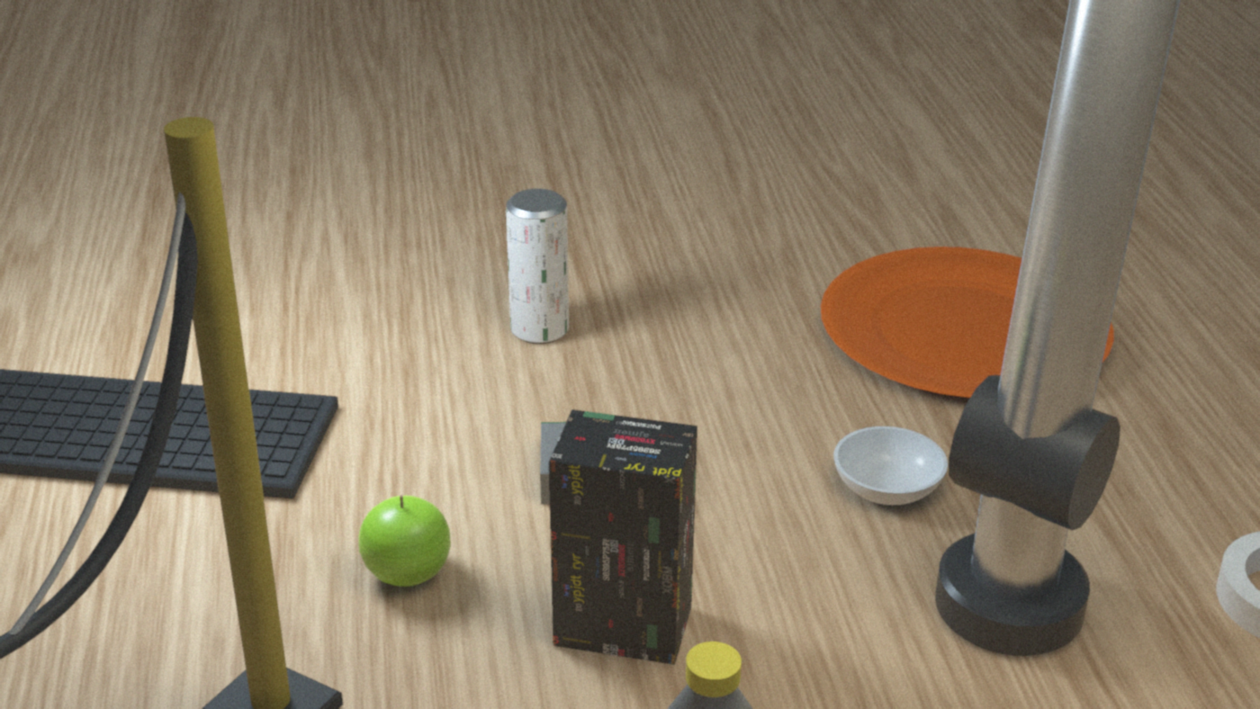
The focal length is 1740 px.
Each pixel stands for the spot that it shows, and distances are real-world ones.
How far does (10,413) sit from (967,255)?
34.78 inches

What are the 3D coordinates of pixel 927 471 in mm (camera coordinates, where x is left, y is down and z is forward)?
(-238, 93, 1393)

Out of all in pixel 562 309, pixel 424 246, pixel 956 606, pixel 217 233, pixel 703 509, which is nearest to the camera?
pixel 217 233

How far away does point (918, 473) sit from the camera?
139.7 centimetres

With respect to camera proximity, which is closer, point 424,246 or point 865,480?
point 865,480

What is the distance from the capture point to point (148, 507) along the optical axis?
1.364 m

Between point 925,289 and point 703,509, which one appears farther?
point 925,289

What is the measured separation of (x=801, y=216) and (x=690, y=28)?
510mm

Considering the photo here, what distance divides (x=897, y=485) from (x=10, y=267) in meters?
0.882

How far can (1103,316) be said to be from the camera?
3.663 ft

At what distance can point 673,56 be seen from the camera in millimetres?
2123

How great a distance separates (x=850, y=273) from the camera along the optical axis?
164.9 cm

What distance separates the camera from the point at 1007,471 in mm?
1164

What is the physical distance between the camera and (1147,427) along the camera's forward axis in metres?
1.464

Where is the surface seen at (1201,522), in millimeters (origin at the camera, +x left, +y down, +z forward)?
(-445, 131, 1357)

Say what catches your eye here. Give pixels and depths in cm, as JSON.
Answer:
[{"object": "plate", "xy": [927, 315], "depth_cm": 160.8}, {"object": "bowl", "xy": [890, 464], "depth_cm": 141.0}]

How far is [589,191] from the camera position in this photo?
182.2cm

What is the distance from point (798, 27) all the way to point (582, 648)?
1183 millimetres
